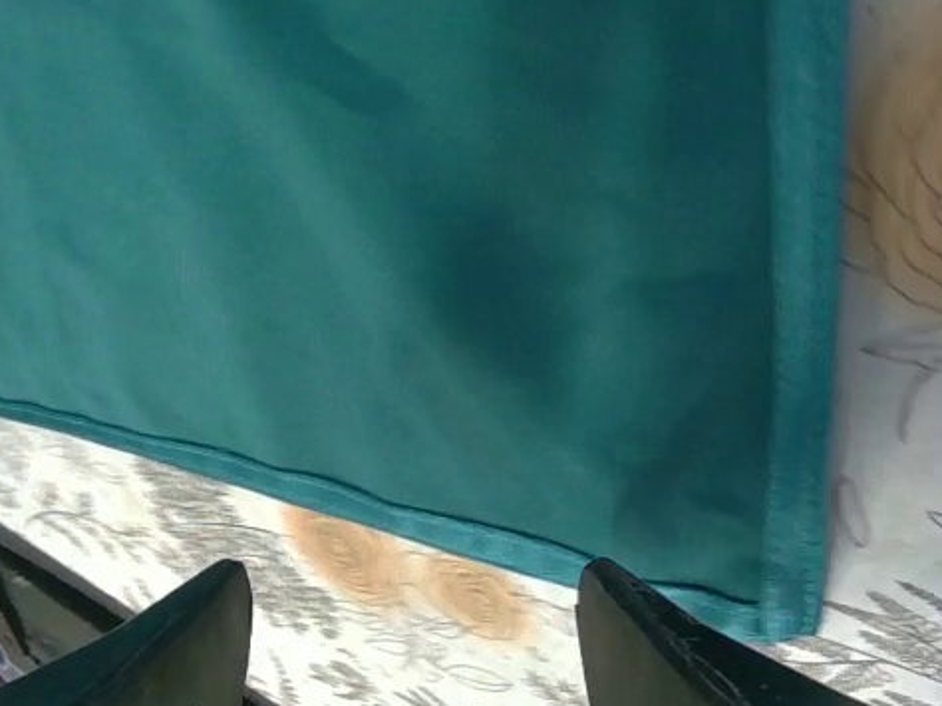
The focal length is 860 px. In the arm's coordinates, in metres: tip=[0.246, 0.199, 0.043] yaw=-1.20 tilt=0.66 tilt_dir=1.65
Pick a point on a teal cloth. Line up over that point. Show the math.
Teal cloth: pixel (370, 243)
Going straight down, the gripper lands at: (515, 470)
Gap right in the image ≈ -0.035 m
Gap up in the image ≈ 0.038 m
Image right, in the arm's axes = (cos(yaw), sin(yaw)) = (cos(-1.20), sin(-1.20)) = (0.362, -0.932)
Image up, in the arm's axes = (-sin(yaw), cos(yaw)) = (0.932, 0.362)
Move = gap right × image right + gap up × image up = -0.035 × (0.362, -0.932) + 0.038 × (0.932, 0.362) = (0.023, 0.046) m
Goal = tip + move = (0.246, 0.199) + (0.023, 0.046) = (0.269, 0.245) m
Length of the move = √(0.023² + 0.046²) = 0.051 m
Lined up before the move (within 0.02 m)? 0.051 ≥ 0.02, so no
